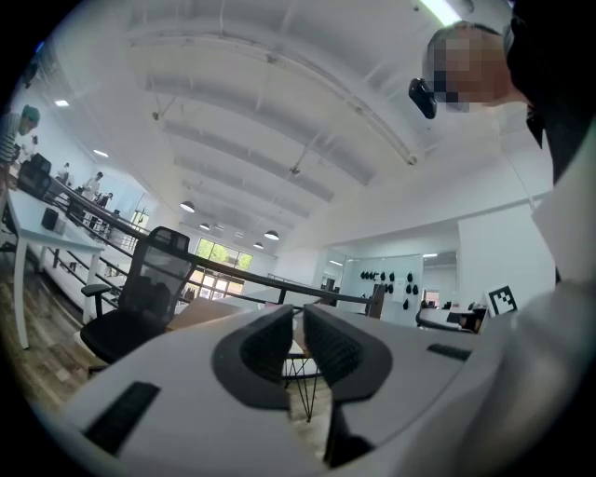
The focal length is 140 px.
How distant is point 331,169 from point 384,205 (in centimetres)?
150.8

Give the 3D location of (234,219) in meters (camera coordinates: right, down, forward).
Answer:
(-3.155, -0.885, 6.537)

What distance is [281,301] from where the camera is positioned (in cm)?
133.0

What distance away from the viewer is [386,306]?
3420mm

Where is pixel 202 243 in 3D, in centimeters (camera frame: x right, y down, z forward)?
(-443.2, 29.0, 577.9)

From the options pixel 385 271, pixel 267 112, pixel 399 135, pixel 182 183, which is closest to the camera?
pixel 399 135

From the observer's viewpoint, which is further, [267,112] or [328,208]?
[328,208]

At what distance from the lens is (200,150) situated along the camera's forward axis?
3.28m

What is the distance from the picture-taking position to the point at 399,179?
2239 mm

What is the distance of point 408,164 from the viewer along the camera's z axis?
2.02 meters

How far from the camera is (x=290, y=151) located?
296.5 centimetres

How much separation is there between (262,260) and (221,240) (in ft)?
7.08

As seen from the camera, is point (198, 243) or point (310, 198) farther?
point (198, 243)

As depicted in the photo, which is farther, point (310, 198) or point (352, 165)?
point (310, 198)

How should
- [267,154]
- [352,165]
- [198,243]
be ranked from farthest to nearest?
[198,243] > [267,154] > [352,165]

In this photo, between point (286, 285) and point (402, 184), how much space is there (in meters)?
2.60

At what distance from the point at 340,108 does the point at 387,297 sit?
4638 millimetres

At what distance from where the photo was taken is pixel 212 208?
19.585 ft

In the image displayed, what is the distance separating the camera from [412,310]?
9.085ft

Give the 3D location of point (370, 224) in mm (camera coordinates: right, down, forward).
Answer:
(1435, -267, 2632)

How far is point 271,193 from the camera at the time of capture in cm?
487.8

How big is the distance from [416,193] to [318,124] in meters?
2.09

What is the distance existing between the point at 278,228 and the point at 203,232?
357.9 cm
